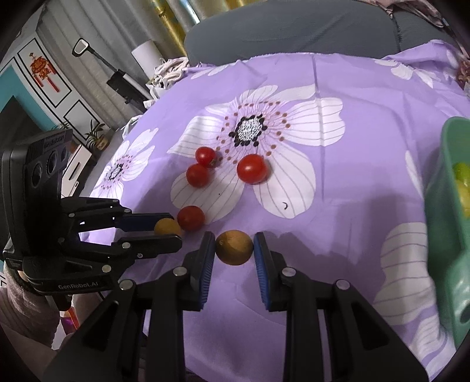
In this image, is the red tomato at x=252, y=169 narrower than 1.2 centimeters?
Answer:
No.
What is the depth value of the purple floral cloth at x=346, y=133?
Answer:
In this image, the depth of the purple floral cloth at x=346, y=133 is roughly 15.9 centimeters.
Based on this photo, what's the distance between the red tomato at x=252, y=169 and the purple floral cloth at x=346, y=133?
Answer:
The vector from the red tomato at x=252, y=169 to the purple floral cloth at x=346, y=133 has a length of 11.1 centimeters.
